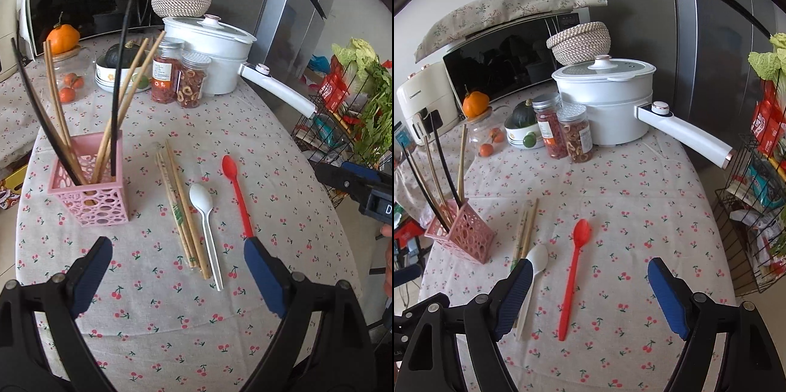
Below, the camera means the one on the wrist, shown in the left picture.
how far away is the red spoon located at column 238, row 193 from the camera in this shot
Around 28.5 cm.
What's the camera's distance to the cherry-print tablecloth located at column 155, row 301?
Around 19.2 cm.
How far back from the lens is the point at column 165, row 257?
Around 22.3 cm.
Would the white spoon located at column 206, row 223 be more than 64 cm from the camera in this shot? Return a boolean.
False
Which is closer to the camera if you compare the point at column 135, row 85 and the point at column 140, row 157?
The point at column 135, row 85.
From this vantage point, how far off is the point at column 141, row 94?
Around 37.2 cm.
